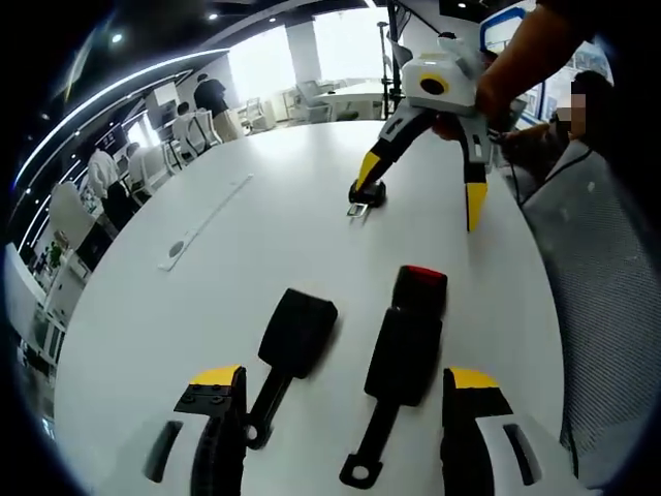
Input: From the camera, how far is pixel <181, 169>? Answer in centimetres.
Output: It's roughly 71.1 centimetres from the lens.
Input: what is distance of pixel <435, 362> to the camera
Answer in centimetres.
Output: I'd say 16.5 centimetres.
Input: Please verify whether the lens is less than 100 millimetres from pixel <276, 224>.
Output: No.
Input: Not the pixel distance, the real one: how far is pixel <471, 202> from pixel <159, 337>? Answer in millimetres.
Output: It's about 418 millimetres.
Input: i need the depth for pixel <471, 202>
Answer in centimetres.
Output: It's 18.8 centimetres away.
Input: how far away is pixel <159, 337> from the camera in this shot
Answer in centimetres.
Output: Roughly 21.1 centimetres.
